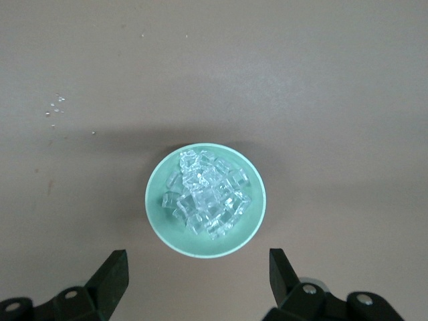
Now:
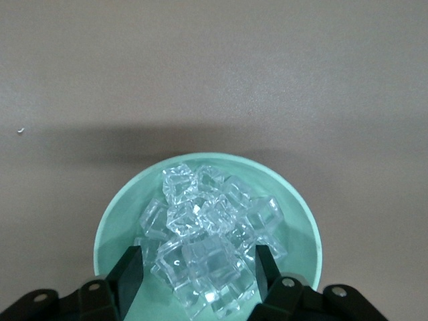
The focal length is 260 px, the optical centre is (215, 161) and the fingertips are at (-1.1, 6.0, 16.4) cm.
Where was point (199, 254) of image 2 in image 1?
[200, 199]
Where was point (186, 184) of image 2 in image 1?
[193, 161]
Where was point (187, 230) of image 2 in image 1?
[193, 187]
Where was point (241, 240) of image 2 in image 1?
[224, 192]
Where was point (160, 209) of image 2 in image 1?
[178, 176]
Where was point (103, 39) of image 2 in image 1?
[143, 78]
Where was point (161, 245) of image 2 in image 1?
[179, 197]
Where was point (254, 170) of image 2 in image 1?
[232, 154]
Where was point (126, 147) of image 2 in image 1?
[157, 141]
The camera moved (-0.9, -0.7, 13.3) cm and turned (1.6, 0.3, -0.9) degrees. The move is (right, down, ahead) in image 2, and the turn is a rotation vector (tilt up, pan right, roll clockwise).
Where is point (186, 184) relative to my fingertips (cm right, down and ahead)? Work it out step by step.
In image 1: (193, 161)
Lens distortion: small
With the camera's turn undone = (193, 161) rotated by (-1.6, -0.3, 0.9) degrees = (192, 168)
Parallax in y = 168 − 184 = -16 px
Pixels from centre = 168 − 161 = 7 px
Depth = (focal length × move down − pixels from centre × move ahead) / parallax = (260 × (-0.7) − 7 × 13.3) / (-16) = (-182 − 93.1) / (-16) = -275.1 / (-16) = 17.2 cm
Right of the camera = (x − centre x) × depth / focal length = (186 − 215) × 17.2 / 260 = -1.9 cm
Down from the camera = (y − centre y) × depth / focal length = (184 − 161) × 17.2 / 260 = 1.5 cm
From the fingertips = (right, down, depth) − fingertips = (-1.9, 1.5, 17.2) − (-1.1, 6.0, 16.4) = (-0.8, -4.5, 0.8) cm
Is that point where the fingertips would close? no
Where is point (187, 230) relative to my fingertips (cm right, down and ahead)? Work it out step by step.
In image 1: (193, 187)
Lens distortion: small
With the camera's turn undone = (193, 187) rotated by (-1.6, -0.3, 0.9) degrees = (191, 194)
Parallax in y = 194 − 230 = -36 px
Pixels from centre = 194 − 161 = 33 px
Depth = (focal length × move down − pixels from centre × move ahead) / parallax = (260 × (-0.7) − 33 × 13.3) / (-36) = (-182 − 438.9) / (-36) = -620.9 / (-36) = 17.2 cm
Right of the camera = (x − centre x) × depth / focal length = (187 − 215) × 17.2 / 260 = -1.9 cm
Down from the camera = (y − centre y) × depth / focal length = (230 − 161) × 17.2 / 260 = 4.6 cm
From the fingertips = (right, down, depth) − fingertips = (-1.9, 4.6, 17.2) − (-1.1, 6.0, 16.4) = (-0.8, -1.4, 0.8) cm
Is that point where the fingertips would close? maybe
